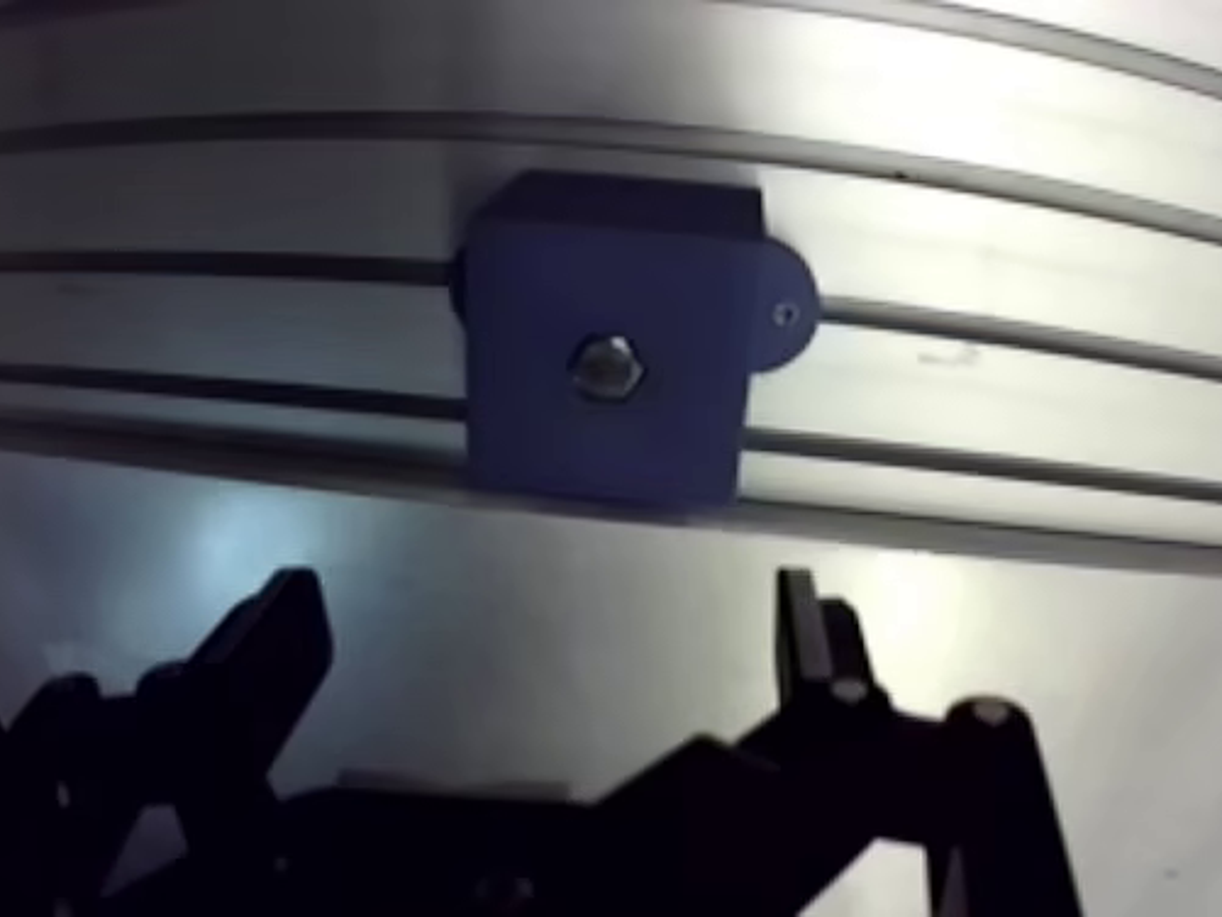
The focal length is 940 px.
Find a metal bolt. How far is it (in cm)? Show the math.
Pixel: (606, 367)
Edges: (571, 369), (645, 369)
Size in pixels = 645 − 571 = 74 px
Actual size ≈ 1.8 cm
Distance = focal length × actual size ÷ size in pixels = 940 × 1.8 ÷ 74 = 22.9 cm
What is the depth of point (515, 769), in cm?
39.0
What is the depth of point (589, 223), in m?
0.220
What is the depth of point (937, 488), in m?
0.329
